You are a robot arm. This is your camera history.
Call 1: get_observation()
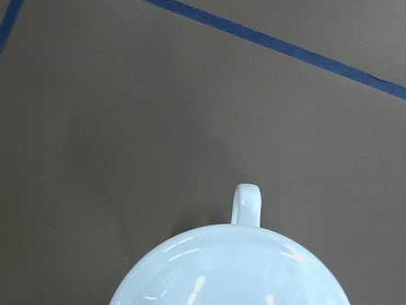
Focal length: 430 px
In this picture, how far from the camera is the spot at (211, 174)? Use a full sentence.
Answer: The distance between the lens and the spot at (211, 174) is 13.8 inches.
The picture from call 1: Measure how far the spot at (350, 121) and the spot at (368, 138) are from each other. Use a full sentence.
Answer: Taking depth into account, the spot at (350, 121) and the spot at (368, 138) are 0.8 inches apart.
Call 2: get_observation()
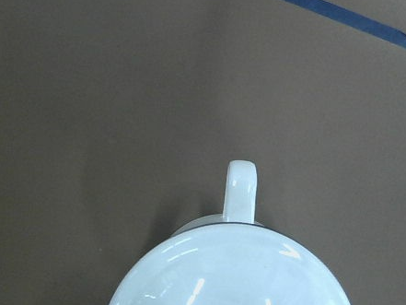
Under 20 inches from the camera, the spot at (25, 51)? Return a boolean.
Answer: true
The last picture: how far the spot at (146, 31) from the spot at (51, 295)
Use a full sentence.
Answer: The distance from the spot at (146, 31) to the spot at (51, 295) is 7.6 inches.
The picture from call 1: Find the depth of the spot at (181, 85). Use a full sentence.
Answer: Measured from the camera, the spot at (181, 85) is 14.0 inches away.
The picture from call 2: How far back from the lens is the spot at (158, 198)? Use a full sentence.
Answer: The camera is separated from the spot at (158, 198) by 11.5 inches.
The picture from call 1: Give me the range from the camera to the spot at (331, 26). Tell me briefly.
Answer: The camera depth at the spot at (331, 26) is 14.2 inches.
